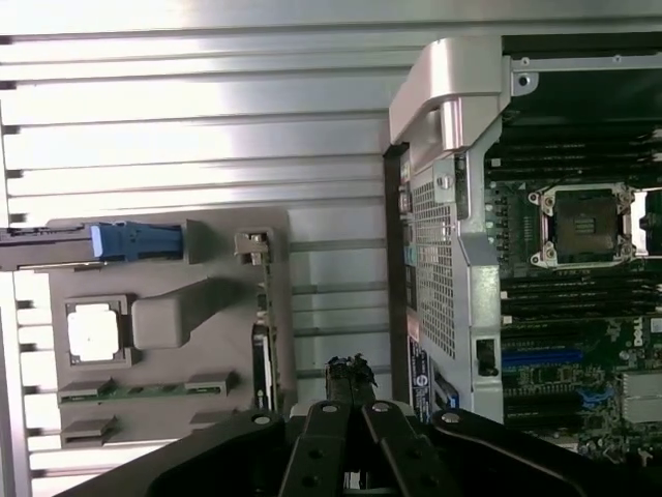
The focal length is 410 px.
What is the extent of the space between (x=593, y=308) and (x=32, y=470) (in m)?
0.54

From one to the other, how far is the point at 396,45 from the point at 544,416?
1.205ft

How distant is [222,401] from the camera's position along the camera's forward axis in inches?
14.66

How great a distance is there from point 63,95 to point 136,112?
0.223 feet

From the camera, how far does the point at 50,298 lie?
37.0cm

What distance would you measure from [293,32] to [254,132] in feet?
0.32

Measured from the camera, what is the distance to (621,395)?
0.37 m

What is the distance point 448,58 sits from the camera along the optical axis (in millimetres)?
211

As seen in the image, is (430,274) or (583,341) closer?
(430,274)

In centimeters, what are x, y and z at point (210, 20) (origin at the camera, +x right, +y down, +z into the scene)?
(-10.9, -21.3, 36.9)

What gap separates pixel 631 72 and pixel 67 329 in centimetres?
45.9

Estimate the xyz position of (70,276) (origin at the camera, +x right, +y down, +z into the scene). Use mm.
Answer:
(-234, 21, 365)

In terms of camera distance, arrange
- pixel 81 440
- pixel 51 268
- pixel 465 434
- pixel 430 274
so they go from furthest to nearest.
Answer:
pixel 81 440
pixel 430 274
pixel 51 268
pixel 465 434

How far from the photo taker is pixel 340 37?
1.218ft

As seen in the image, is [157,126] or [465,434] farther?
[157,126]

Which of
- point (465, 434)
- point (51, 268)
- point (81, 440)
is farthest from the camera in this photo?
point (81, 440)

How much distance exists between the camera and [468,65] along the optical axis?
0.21 metres

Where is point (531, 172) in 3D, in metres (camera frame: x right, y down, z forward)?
(0.179, -0.072, 0.361)

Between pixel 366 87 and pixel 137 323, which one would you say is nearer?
pixel 137 323

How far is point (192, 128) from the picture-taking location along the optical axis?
0.37 meters

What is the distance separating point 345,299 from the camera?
380 millimetres

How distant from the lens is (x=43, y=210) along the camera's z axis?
0.37m

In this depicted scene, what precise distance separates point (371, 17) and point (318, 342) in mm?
304
